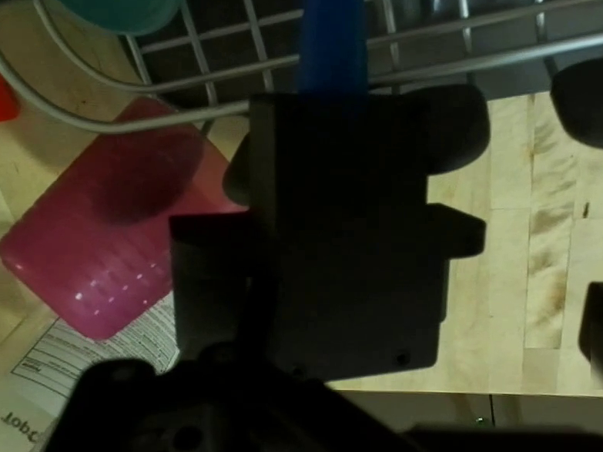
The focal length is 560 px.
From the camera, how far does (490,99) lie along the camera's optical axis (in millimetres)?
295

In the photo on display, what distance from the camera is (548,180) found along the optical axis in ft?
1.052

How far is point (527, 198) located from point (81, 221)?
24.4cm

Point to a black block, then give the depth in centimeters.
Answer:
[356,266], 16.3 centimeters

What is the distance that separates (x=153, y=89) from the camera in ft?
0.816

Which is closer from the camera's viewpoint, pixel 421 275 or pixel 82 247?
pixel 421 275

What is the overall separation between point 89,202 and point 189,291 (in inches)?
2.83

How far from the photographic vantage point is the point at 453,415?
2.812 feet

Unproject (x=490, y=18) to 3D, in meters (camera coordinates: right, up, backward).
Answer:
(0.072, 0.079, -0.215)

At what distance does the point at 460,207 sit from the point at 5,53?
28.9 cm

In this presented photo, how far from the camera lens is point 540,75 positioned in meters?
0.281

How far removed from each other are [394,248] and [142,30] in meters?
0.152

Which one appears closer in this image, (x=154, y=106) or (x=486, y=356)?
(x=154, y=106)

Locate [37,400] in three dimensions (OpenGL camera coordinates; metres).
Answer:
(-0.126, -0.084, -0.274)

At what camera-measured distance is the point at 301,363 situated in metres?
0.164

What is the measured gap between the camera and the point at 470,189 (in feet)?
1.091

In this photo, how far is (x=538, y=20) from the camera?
234 mm

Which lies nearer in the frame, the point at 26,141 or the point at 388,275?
the point at 388,275
